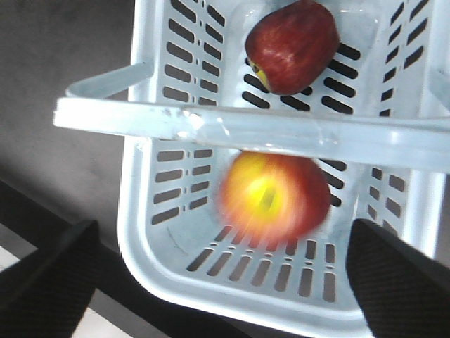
A time-of-flight sensor at the camera times light round trips. Which gives the longer round trip: the red apple or the handle?
Options: the red apple | the handle
the red apple
With y pointing up, when moving the mouse from the red apple to the handle, is the vertical offset negative or positive?
Options: positive | negative
negative
To slide the handle toward the centre of the photo, which side of it should you push on, left or right?
Options: right | left
right
A laser rangefinder at the camera fires one pulse that strikes both the handle and the red apple. Does the reflection off the handle come back later?
Options: yes | no
no
In photo terms, if a rope tied to the basket at (378, 70) is pulled rightwards, does the basket at (378, 70) move away from the centre or toward the centre?
Options: away from the centre | toward the centre
away from the centre
